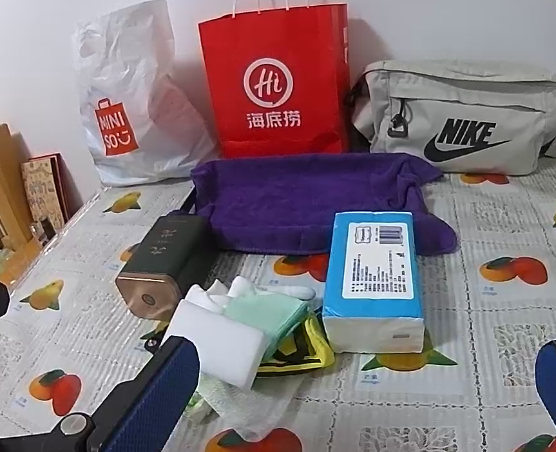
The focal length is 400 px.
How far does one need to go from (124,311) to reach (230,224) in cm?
19.8

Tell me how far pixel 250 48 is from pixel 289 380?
1.636ft

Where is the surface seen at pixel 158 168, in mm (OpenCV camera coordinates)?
(-221, -102, 696)

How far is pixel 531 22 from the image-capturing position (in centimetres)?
55.1

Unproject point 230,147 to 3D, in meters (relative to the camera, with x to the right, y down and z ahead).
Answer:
(-0.091, -0.143, 0.719)

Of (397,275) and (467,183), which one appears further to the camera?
(467,183)

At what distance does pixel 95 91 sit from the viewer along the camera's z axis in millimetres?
621

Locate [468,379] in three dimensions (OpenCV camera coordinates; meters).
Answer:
(0.164, 0.139, 0.306)

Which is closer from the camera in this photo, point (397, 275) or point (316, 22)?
point (397, 275)

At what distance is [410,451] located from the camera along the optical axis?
0.263 meters

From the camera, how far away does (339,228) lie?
0.428 m

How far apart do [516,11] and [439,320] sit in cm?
58.8

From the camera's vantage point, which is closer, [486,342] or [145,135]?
[486,342]

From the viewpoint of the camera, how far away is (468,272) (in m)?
0.417

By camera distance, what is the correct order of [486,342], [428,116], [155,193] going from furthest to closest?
1. [155,193]
2. [428,116]
3. [486,342]

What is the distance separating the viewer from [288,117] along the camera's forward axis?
650 millimetres

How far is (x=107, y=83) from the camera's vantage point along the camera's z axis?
1.982 ft

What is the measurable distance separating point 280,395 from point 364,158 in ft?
1.354

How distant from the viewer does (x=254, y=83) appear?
63.1 cm

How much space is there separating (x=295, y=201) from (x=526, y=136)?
0.386 m

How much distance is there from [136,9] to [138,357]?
50.7 cm

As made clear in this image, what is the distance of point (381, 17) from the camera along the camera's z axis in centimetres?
63.1

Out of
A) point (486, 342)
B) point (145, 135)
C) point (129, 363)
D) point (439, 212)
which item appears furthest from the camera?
point (145, 135)
